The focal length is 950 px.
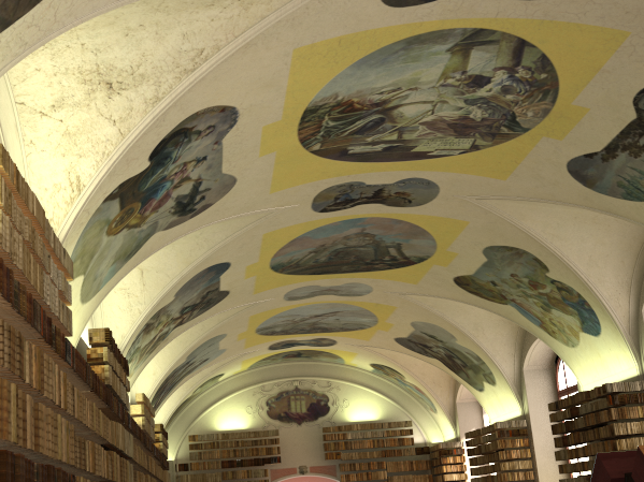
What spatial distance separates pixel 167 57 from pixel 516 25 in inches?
178

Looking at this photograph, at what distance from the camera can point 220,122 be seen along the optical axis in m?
12.8

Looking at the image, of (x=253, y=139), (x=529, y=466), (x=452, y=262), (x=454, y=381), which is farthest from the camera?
(x=454, y=381)

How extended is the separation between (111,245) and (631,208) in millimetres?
8840

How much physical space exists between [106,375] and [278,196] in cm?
457

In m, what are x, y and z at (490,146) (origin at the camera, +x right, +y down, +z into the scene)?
(2.77, -1.56, 16.08)

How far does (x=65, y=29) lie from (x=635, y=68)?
26.3ft

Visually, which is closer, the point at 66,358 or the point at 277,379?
the point at 66,358

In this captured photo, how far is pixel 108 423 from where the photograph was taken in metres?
14.1

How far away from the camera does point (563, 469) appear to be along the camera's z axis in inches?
883

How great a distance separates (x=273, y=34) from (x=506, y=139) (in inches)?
230

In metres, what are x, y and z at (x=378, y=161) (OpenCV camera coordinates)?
(0.97, -1.37, 16.67)

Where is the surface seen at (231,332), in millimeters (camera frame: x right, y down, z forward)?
(-2664, 2694, 27916)

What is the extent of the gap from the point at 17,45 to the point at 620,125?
31.8 feet

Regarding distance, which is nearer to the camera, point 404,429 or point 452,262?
point 452,262

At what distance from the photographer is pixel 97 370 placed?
48.9ft

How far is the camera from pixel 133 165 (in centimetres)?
1203

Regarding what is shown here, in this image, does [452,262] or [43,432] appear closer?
[43,432]

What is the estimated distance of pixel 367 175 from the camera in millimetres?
17286

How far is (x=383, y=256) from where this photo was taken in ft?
74.4

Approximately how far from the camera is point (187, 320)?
74.8 ft

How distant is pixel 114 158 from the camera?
37.3 feet

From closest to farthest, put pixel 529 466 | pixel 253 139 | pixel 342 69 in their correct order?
pixel 342 69, pixel 253 139, pixel 529 466
